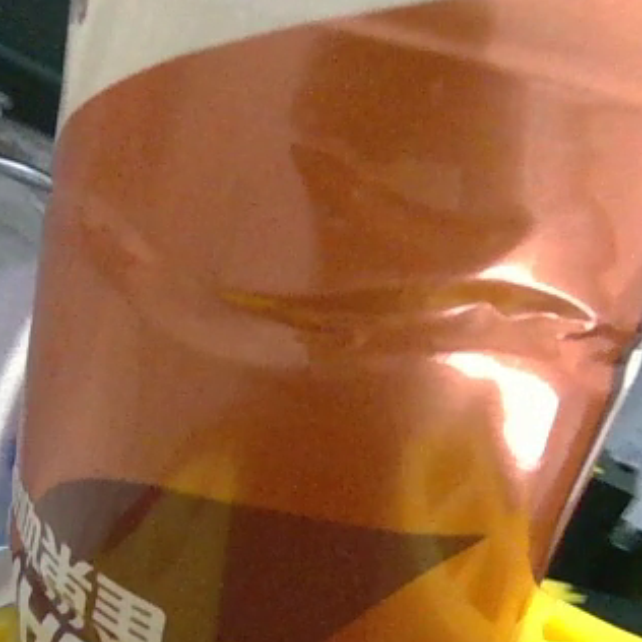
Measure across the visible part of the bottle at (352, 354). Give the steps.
Actual span ≈ 5.0 cm
Edges: (35, 314), (622, 388)
Apparent span = √((622 − 35)² + (388 − 314)²) = 592 px
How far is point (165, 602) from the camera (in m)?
0.062
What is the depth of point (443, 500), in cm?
6.1
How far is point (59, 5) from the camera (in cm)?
52.8
